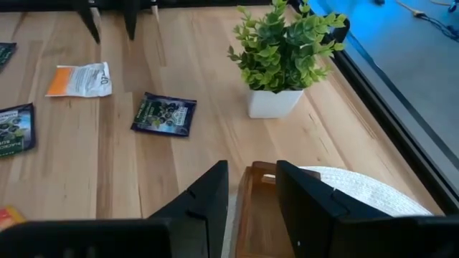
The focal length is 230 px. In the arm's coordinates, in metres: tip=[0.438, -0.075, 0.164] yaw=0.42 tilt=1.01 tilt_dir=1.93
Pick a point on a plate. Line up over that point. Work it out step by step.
Plate: at (358, 189)
Going straight down, the gripper lands at: (231, 237)
Gap right in the picture ≈ 0.169 m
Gap up in the picture ≈ 0.069 m
Picture right, in the arm's axes = (cos(yaw), sin(yaw)) = (cos(0.42), sin(0.42)) = (0.913, 0.408)
Picture up, in the arm's axes = (-sin(yaw), cos(yaw)) = (-0.408, 0.913)
Move = gap right · picture right + gap up · picture up = 0.169 · (0.913, 0.408) + 0.069 · (-0.408, 0.913) = (0.126, 0.132) m
Goal = tip + move = (0.438, -0.075) + (0.126, 0.132) = (0.564, 0.057) m
Length of the move = √(0.126² + 0.132²) = 0.182 m
Lined up already (within 0.02 m)? 0.182 ≥ 0.02, so no
